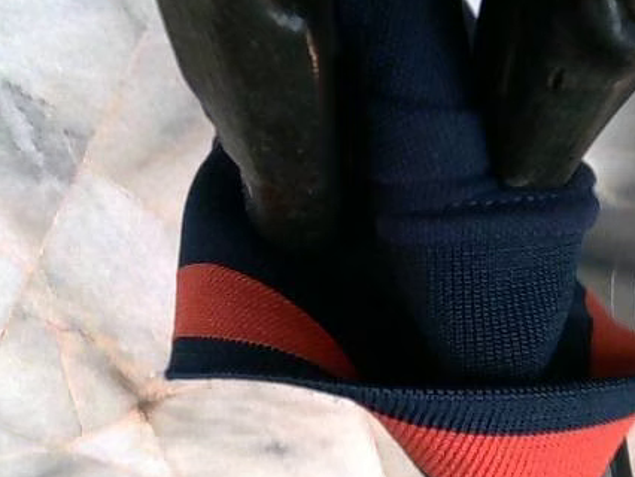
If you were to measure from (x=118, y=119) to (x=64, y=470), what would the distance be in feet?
1.770

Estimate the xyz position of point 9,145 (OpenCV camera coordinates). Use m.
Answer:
(-0.379, -0.114, 0.770)

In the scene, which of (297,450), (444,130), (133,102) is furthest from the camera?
(297,450)

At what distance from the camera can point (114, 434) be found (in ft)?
2.973

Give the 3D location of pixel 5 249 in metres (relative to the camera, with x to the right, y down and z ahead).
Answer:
(-0.407, 0.016, 0.809)

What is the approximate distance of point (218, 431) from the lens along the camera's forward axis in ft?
3.031

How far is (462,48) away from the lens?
6.6 centimetres

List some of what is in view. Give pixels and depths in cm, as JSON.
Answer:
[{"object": "dark shirt", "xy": [434, 222], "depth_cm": 6.8}]

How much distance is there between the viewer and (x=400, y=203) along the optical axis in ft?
0.225

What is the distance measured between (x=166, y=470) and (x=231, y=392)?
0.560ft

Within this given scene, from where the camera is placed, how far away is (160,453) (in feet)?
3.033

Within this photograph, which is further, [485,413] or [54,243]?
[54,243]

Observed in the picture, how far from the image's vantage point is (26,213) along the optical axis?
79.7 cm

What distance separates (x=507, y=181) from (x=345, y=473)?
99.0cm

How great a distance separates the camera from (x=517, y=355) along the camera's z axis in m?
0.072

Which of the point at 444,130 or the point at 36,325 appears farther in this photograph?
the point at 36,325

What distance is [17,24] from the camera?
73.2 centimetres
